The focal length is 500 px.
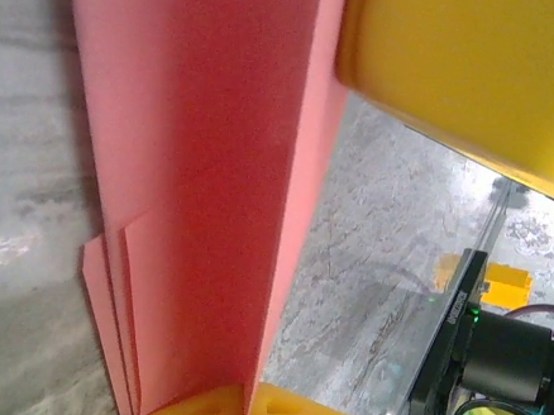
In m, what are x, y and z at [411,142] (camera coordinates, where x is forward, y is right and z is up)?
(0.187, 0.049, 0.024)

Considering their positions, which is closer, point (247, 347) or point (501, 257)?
point (247, 347)

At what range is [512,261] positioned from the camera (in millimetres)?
669

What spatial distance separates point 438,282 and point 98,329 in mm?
277

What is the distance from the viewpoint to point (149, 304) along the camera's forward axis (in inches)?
2.73

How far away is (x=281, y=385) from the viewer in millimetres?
124

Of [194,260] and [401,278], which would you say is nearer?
[194,260]

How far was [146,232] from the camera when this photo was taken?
0.214 ft

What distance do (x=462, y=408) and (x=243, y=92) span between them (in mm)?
375

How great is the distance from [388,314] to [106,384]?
0.162 m

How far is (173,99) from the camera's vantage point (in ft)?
0.199

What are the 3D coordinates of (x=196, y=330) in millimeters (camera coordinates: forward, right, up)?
(77, -13, -19)

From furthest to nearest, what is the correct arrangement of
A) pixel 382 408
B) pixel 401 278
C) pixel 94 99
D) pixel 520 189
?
pixel 520 189, pixel 382 408, pixel 401 278, pixel 94 99

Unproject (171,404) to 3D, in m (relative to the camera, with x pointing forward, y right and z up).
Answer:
(0.079, -0.017, -0.032)

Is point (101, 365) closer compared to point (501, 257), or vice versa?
point (101, 365)

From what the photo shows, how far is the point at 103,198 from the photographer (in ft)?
0.196

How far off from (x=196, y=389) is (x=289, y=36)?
0.189ft

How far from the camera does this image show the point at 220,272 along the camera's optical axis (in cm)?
7.3

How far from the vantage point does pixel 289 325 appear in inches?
4.78

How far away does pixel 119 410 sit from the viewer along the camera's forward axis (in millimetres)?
71

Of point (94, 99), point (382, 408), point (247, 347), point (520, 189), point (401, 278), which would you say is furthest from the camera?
point (520, 189)

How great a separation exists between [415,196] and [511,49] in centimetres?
15.9

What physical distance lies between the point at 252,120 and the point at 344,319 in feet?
0.362
